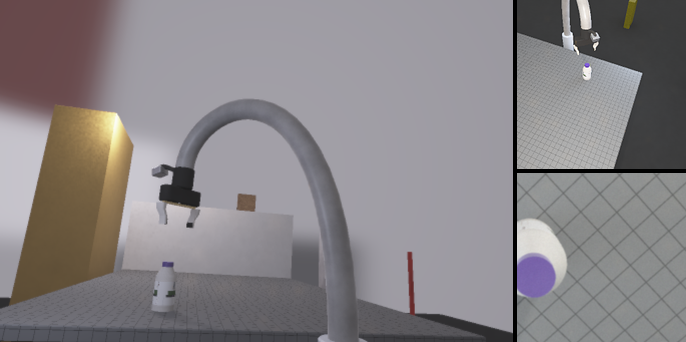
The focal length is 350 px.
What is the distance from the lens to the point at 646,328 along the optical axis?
0.408 meters

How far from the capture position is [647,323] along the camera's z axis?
40.7 cm

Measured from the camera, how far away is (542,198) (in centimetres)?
35.2

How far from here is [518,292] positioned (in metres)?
0.277

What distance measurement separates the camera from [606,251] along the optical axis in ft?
1.243

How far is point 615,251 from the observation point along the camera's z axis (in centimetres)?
38.1

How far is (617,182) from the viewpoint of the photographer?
0.365 m

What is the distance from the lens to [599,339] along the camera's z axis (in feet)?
1.310
